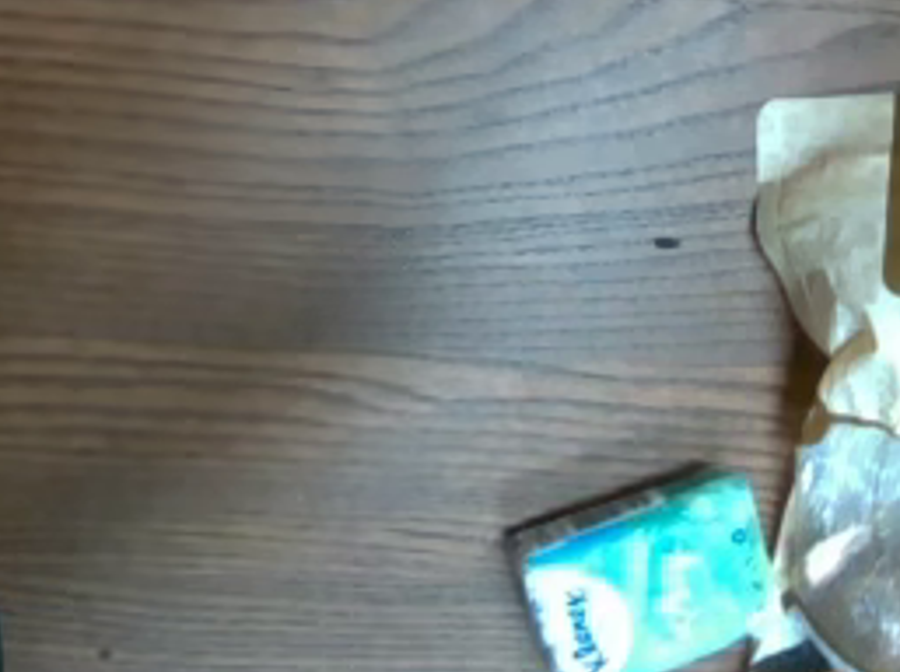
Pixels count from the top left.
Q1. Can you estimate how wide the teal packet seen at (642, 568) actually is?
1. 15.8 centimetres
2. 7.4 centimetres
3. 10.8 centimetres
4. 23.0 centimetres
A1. 2

